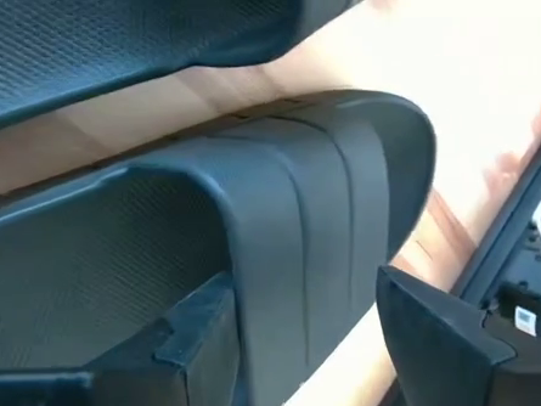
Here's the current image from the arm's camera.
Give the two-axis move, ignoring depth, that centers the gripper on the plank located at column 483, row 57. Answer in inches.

Right 4.1 inches; up 2.4 inches.

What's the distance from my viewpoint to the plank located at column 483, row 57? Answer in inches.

8.9 inches.

